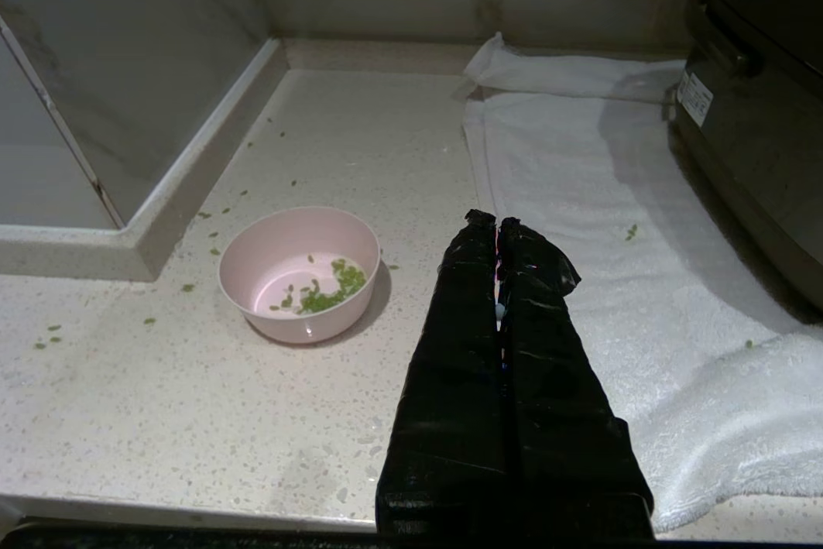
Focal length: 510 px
Does the bowl seen at column 282, row 253 fit in 90mm of space side to side? Return a boolean.
false
